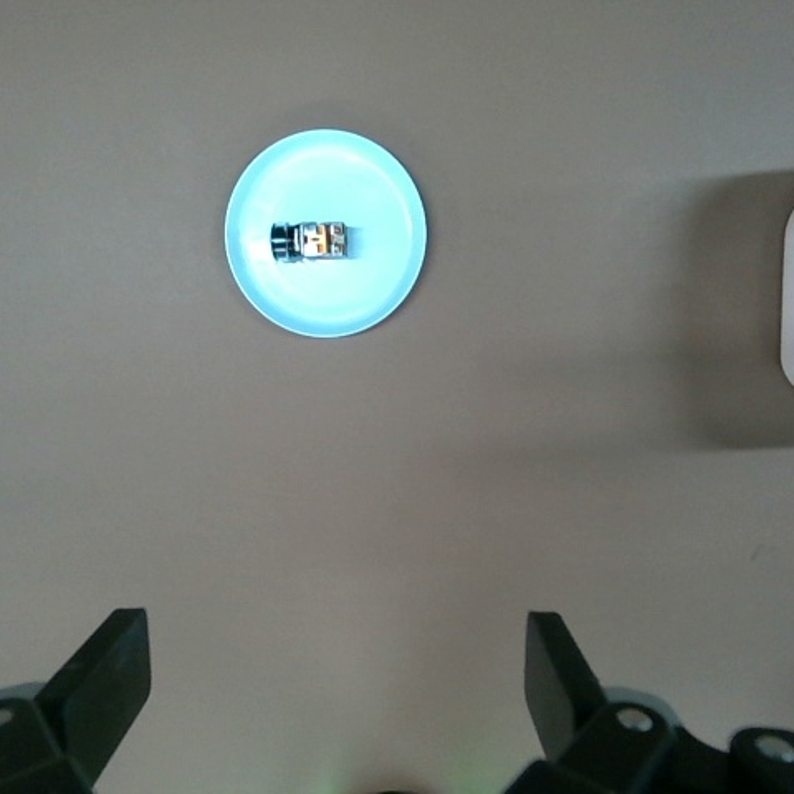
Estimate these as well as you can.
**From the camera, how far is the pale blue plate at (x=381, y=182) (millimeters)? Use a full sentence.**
From where the picture was taken, the pale blue plate at (x=381, y=182) is about 584 mm away.

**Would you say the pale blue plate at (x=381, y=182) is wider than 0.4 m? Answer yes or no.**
No

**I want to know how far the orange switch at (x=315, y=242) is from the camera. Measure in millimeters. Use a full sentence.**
In this image, the depth of the orange switch at (x=315, y=242) is roughly 582 mm.

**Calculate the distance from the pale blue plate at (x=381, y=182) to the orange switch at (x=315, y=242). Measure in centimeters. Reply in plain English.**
Straight-line distance, the pale blue plate at (x=381, y=182) to the orange switch at (x=315, y=242): 8.2 cm.

